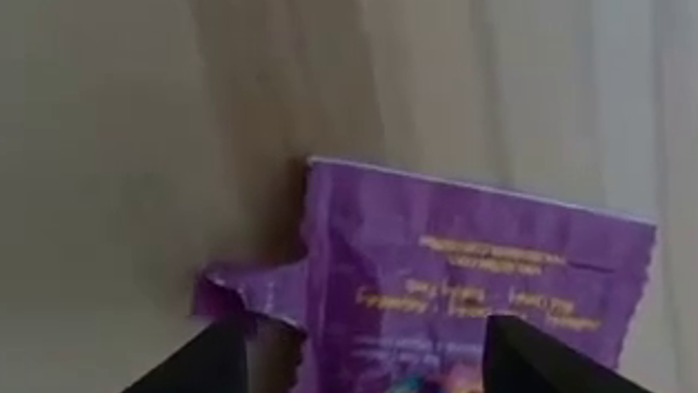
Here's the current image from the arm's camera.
The surface at (592, 74) sits deeper in the scene than the surface at (294, 125), by 2.3 cm.
The surface at (561, 76) sits deeper in the scene than the surface at (207, 89), by 2.7 cm.
From where the picture was taken, the surface at (305, 309) is about 11.8 cm away.
The range from the camera to the surface at (38, 298) is 10.9 cm.
The distance between the lens and the surface at (263, 29) is 11.5 cm.
